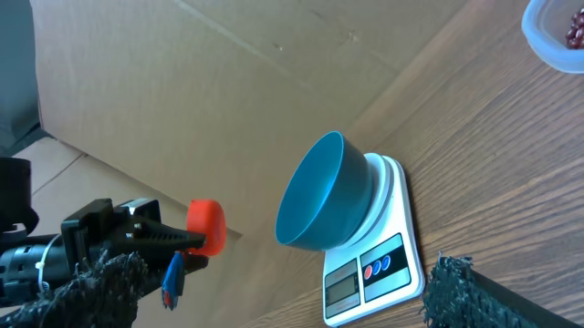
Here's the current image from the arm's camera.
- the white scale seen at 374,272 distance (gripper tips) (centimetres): 26
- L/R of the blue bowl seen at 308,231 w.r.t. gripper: right
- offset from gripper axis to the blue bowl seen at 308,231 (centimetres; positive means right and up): 2, -14
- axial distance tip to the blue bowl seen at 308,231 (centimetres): 20
